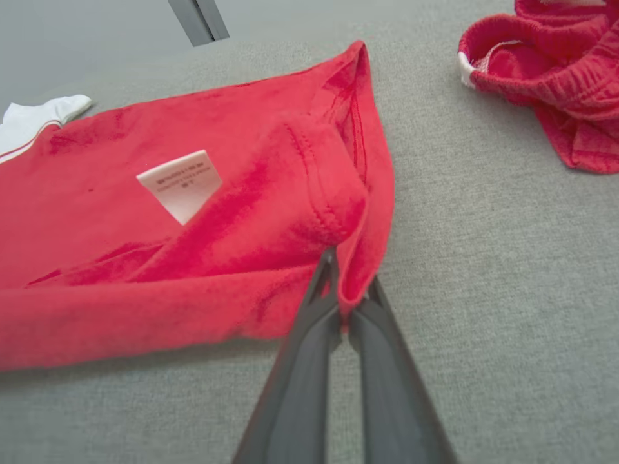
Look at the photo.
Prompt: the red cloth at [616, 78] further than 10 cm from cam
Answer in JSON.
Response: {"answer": true}

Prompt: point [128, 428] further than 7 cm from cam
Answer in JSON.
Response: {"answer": true}

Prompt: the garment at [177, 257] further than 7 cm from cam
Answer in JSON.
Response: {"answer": true}

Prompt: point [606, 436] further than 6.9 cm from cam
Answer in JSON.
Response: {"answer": true}

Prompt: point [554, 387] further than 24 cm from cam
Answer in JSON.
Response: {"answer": false}

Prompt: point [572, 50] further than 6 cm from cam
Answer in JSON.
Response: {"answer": true}

